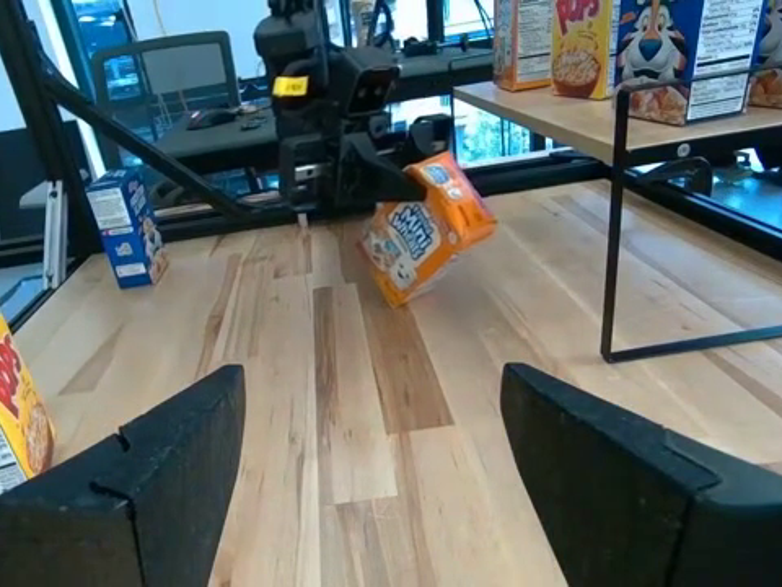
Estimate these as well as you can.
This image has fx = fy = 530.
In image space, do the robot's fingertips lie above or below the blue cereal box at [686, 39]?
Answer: Below.
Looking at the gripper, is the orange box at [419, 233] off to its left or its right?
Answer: Right.
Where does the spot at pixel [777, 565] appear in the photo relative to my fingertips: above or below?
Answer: Below.
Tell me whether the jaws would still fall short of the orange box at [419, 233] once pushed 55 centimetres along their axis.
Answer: No.
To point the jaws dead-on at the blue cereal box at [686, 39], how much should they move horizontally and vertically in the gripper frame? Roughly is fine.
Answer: 0.20 metres right; 0.09 metres up.
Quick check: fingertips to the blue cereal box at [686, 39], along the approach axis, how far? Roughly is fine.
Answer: 0.25 metres.
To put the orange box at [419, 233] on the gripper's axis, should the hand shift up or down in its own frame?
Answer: Down.
